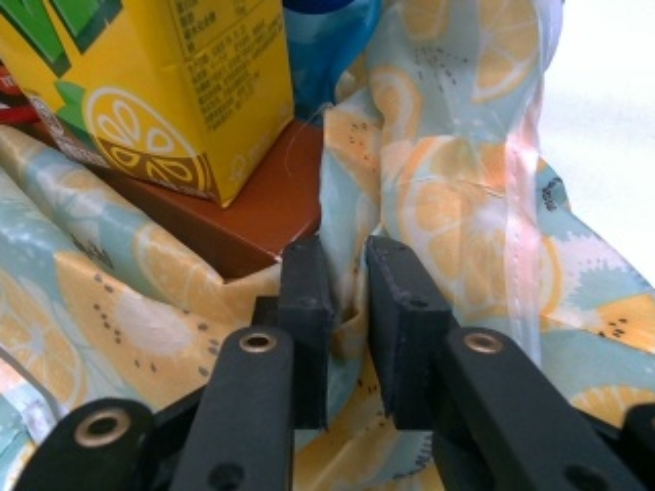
Seen from the camera, the spot at 469,447 lies at a depth of 64 millimeters.
The spot at 461,359 appears at a camera distance of 67 millimeters.
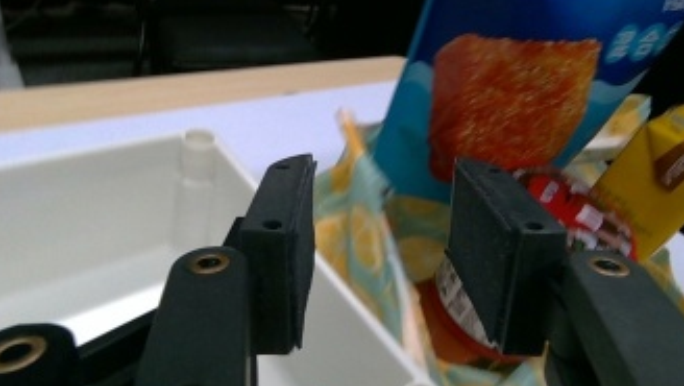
Seen from the camera, the spot at 182,174 lies at a depth of 251 millimeters.
The spot at 520,372 appears at a camera distance of 208 millimeters.
